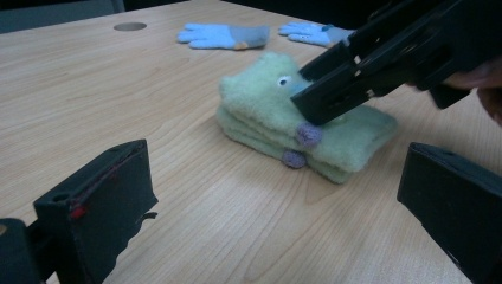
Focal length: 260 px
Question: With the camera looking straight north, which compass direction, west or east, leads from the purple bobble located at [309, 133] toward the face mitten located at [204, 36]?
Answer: west

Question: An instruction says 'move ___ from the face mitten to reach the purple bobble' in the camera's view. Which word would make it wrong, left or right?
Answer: left

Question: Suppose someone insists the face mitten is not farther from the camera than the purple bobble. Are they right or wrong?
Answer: wrong

